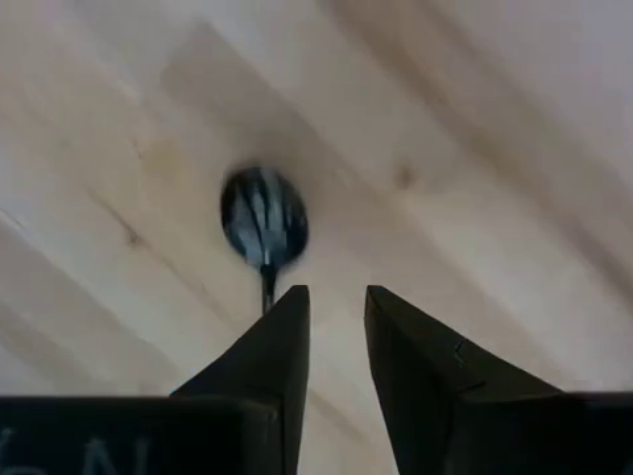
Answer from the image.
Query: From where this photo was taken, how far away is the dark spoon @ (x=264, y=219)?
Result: 15.9cm.
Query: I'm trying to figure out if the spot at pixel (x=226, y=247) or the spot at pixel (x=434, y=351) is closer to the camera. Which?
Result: The spot at pixel (x=434, y=351).
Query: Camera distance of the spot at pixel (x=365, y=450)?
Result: 21.3cm.
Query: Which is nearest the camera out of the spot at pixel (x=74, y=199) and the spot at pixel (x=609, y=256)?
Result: The spot at pixel (x=609, y=256).
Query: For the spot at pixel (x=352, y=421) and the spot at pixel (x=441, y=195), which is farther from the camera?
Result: The spot at pixel (x=352, y=421).
